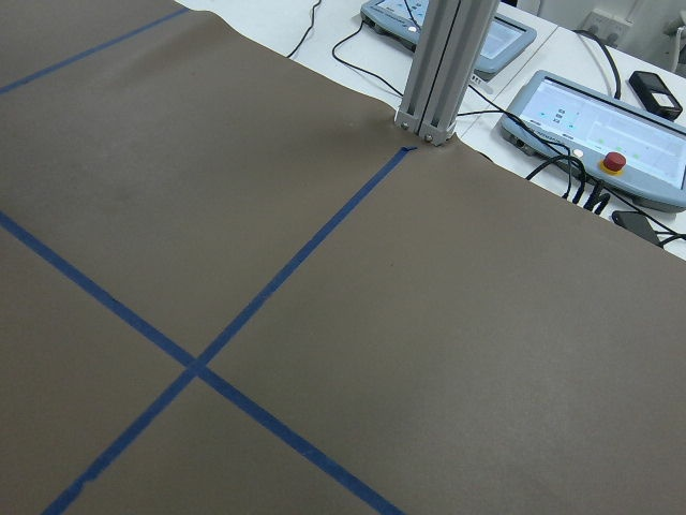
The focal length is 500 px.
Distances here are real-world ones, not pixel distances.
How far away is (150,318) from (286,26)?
0.72m

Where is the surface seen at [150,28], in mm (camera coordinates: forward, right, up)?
(667, -261, 306)

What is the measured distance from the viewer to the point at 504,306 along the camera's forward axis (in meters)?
0.46

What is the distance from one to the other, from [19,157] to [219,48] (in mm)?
290

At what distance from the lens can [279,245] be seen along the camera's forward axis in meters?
0.47

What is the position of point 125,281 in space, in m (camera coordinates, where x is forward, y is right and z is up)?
(0.422, -0.186, -0.022)

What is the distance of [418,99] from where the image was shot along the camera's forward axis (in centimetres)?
56.1

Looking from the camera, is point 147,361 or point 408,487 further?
point 147,361

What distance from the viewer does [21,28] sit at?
0.63 metres

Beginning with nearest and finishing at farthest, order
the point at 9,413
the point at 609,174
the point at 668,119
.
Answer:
1. the point at 9,413
2. the point at 609,174
3. the point at 668,119

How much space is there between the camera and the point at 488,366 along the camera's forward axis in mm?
420

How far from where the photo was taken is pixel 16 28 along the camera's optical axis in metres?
0.63

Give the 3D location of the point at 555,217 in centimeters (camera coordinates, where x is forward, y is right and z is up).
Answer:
(54.6, 23.3, 4.2)

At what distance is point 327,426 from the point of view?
1.211ft

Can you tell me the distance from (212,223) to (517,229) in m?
0.31

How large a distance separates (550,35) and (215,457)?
1.06 m

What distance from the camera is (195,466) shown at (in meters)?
0.34

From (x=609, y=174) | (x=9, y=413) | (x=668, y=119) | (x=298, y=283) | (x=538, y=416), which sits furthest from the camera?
(x=668, y=119)

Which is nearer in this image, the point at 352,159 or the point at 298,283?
the point at 298,283

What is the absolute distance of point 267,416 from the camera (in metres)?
0.37

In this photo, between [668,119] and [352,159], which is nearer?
[352,159]

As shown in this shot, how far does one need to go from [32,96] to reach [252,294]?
36.3 cm

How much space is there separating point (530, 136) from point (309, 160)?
393mm
